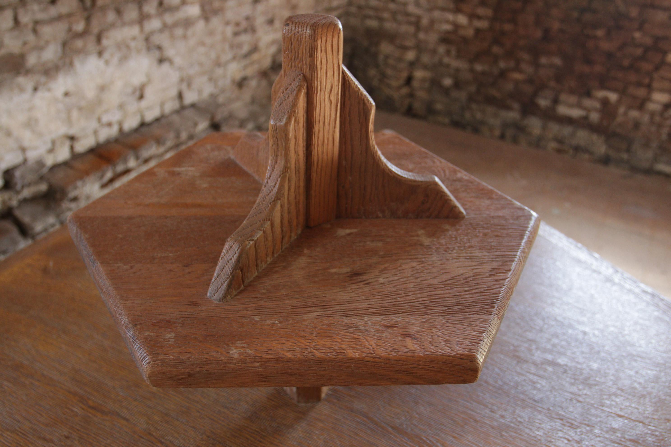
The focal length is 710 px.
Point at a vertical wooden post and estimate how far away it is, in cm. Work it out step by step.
Location: (322, 104)
Edge pixels: (312, 14), (326, 221)
Apparent span = √((326 - 312)² + (221 - 14)²) = 207 px
Physical span ≈ 21.0 cm
Distance = focal length × physical span / apparent span = 710 × 21.0 / 207 = 72.0 cm
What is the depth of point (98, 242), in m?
0.750
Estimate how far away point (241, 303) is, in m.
0.677
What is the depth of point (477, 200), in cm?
85.2
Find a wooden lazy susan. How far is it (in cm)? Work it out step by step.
Location: (306, 249)
Edge pixels: (78, 249), (531, 242)
Apparent span = √((531 - 78)² + (249 - 242)²) = 453 px
Physical span ≈ 45.9 cm
Distance = focal length × physical span / apparent span = 710 × 45.9 / 453 = 71.9 cm
